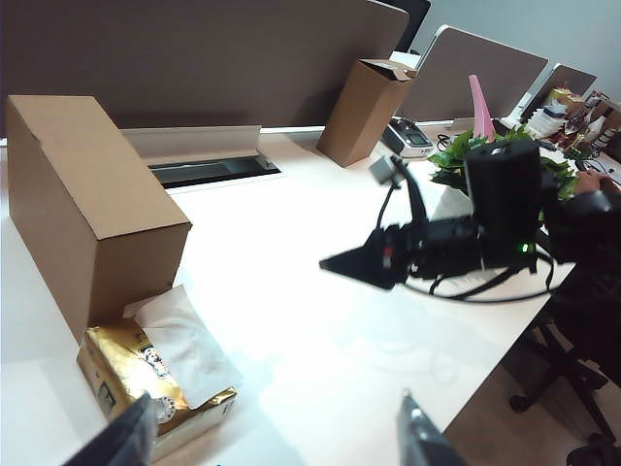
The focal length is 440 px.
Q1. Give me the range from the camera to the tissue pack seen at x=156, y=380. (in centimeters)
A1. Approximately 42.0 cm

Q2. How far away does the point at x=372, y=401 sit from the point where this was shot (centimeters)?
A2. Approximately 59.1 cm

